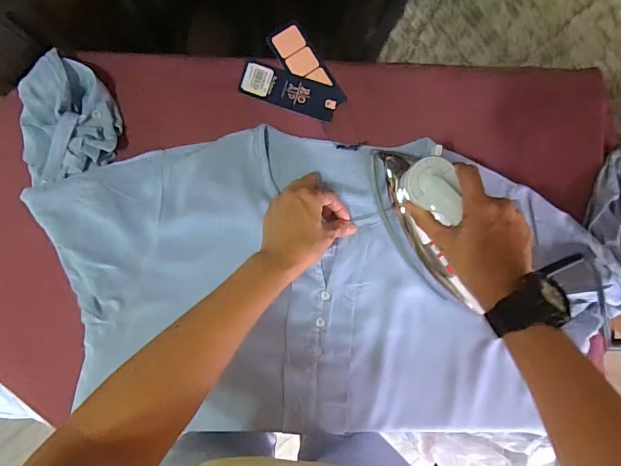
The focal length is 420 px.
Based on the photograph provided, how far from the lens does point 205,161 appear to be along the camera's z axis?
0.509 metres

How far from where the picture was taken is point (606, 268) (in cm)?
50.5

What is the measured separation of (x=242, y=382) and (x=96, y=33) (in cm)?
50.4

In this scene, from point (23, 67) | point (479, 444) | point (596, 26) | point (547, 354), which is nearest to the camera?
point (547, 354)

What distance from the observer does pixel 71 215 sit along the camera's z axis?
0.490 meters

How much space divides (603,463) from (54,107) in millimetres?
604

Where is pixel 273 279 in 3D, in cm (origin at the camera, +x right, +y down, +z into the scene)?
(-3.6, 4.5, 40.9)

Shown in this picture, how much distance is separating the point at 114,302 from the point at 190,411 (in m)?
0.205

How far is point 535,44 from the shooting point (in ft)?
2.350

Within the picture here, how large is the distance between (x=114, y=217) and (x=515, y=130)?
1.686 feet

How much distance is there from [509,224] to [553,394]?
14.6cm

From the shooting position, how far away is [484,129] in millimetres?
550

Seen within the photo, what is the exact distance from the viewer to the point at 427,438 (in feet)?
3.297

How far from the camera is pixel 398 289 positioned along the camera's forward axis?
523 mm

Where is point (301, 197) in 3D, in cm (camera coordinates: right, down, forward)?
(-1.0, -3.9, 45.6)

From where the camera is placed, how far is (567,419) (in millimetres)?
317

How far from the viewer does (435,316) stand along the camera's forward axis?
1.722 feet

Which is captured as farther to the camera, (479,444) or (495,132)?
(479,444)

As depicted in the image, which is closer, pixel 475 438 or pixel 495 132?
pixel 495 132

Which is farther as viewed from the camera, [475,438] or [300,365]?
[475,438]

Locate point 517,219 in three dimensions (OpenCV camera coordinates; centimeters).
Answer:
(19.1, -1.3, 38.9)

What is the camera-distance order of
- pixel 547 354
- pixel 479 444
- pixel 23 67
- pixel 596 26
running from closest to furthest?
pixel 547 354, pixel 23 67, pixel 596 26, pixel 479 444

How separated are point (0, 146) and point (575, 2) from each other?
794 mm
